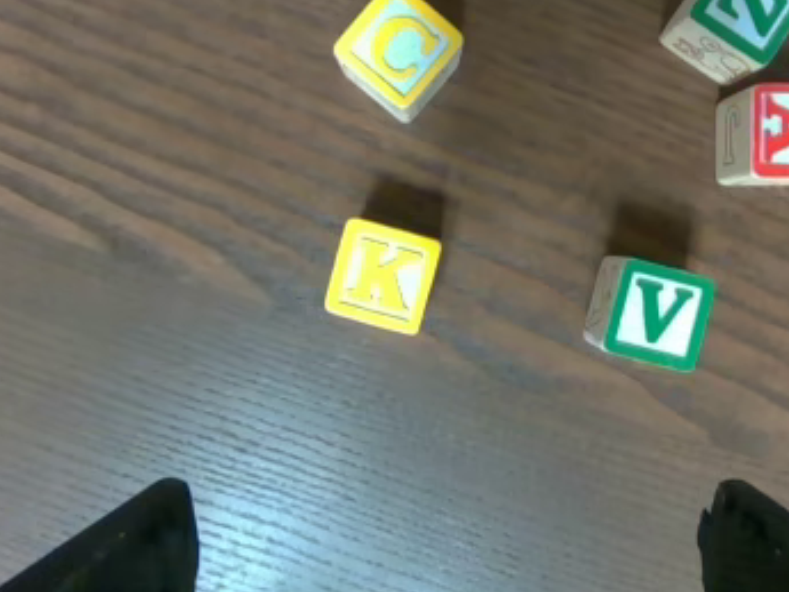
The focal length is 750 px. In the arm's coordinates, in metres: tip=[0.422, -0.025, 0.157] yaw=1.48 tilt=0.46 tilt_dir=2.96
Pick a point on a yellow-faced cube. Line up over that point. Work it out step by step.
Yellow-faced cube: at (385, 268)
Going straight down, the gripper lands at: (418, 360)
Offset right in the image ≈ -0.011 m
Offset up in the image ≈ 0.032 m
Image right, in the arm's axes = (cos(yaw), sin(yaw)) = (cos(1.48), sin(1.48)) = (0.091, 0.996)
Image up, in the arm's axes = (-sin(yaw), cos(yaw)) = (-0.996, 0.091)
Move = offset right * image right + offset up * image up = -0.011 * (0.091, 0.996) + 0.032 * (-0.996, 0.091) = (-0.033, -0.008) m
Goal = tip + move = (0.422, -0.025) + (-0.033, -0.008) = (0.389, -0.033) m
Distance to move = sqrt((-0.033)^2 + (-0.008)^2) = 0.034 m
Lined up to begin with (within 0.02 m)? 0.034 >= 0.02, so no
